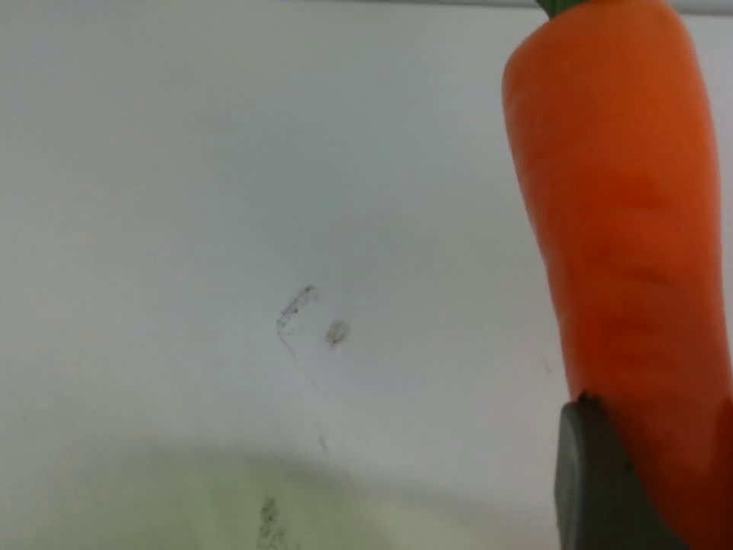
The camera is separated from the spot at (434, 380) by 19.7 cm.
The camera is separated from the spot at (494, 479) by 18.5 cm.
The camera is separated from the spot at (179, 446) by 20.1 cm.
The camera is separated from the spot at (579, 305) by 10.8 cm.
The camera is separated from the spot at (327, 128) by 23.5 cm.
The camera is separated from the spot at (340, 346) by 20.4 cm.
